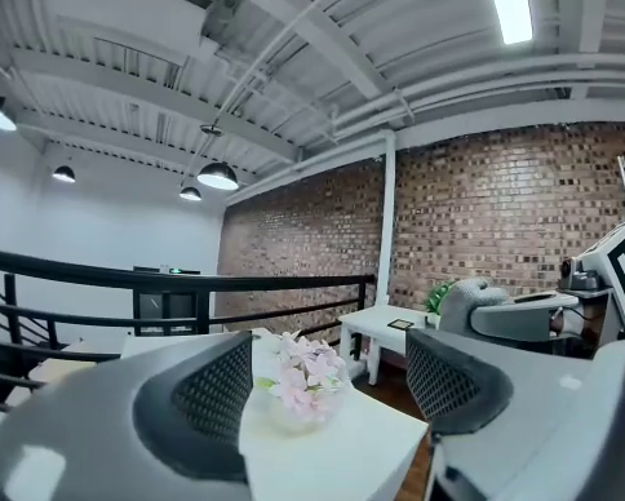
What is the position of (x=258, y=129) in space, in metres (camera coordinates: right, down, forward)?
(-0.873, -1.867, 2.713)

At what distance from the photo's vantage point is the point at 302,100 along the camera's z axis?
1.79m

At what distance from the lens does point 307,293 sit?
2780 mm

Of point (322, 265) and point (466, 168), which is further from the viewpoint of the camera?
point (322, 265)

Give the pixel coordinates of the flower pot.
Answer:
(300, 385)

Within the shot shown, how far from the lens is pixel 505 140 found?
1080 millimetres

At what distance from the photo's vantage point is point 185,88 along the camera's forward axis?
6.040 feet

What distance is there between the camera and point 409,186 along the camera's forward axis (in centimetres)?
179.1

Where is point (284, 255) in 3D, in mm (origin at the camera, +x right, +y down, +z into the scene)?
(-475, 78, 3330)

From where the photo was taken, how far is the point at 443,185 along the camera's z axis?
1.54 meters

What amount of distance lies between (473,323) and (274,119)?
3.19m

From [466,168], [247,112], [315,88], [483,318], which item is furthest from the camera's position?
[247,112]

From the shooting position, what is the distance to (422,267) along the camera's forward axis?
1.65m

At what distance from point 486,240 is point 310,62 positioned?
2362mm

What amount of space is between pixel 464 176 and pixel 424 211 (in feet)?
1.65

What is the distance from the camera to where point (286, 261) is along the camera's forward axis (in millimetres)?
3290

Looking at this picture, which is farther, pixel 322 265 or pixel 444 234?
pixel 322 265

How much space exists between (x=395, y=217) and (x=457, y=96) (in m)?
1.32
